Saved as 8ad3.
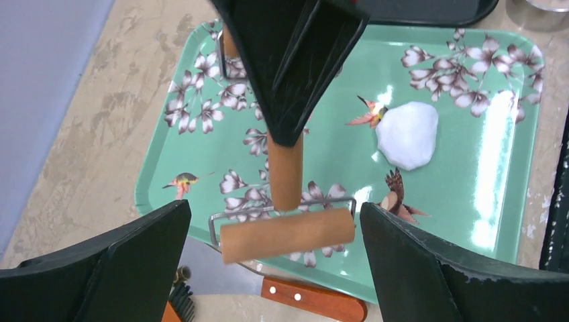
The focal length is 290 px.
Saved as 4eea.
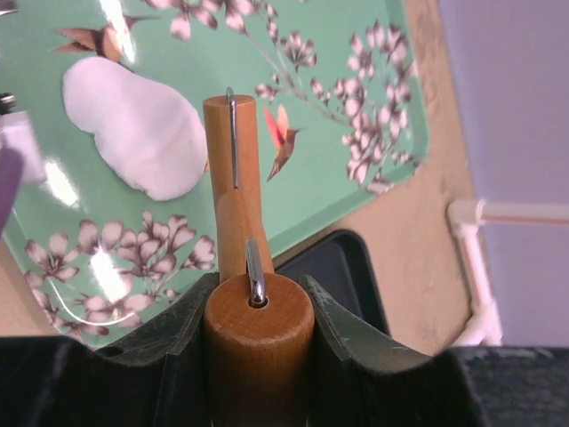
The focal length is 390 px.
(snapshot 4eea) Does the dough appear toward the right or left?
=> left
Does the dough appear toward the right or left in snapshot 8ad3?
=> right
